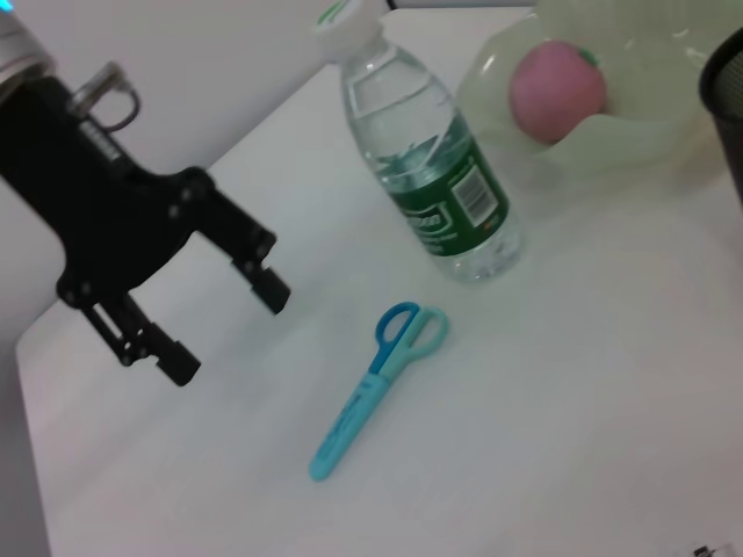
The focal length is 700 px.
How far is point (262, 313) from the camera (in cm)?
54.6
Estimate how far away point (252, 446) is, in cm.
44.4
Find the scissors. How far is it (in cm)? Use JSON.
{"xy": [396, 353], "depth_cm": 41.9}
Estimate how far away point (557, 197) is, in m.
0.452
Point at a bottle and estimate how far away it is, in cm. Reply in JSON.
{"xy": [413, 138], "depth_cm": 37.2}
